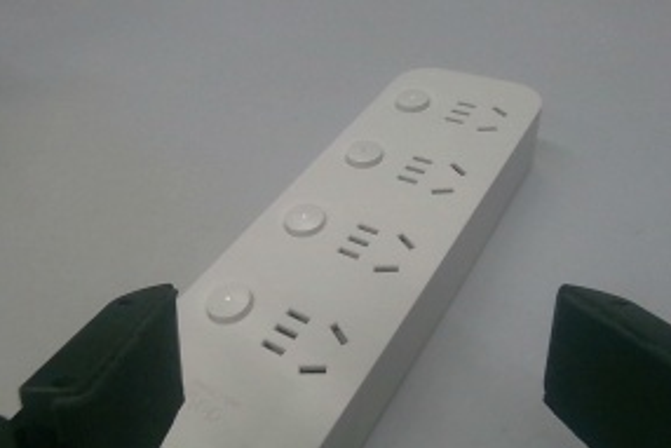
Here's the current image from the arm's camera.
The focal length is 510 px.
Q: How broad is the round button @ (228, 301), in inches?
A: 0.6
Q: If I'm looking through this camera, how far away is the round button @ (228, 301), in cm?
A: 16.0
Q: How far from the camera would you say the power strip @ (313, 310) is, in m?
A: 0.154
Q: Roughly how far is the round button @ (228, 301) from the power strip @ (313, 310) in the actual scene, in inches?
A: 1.1
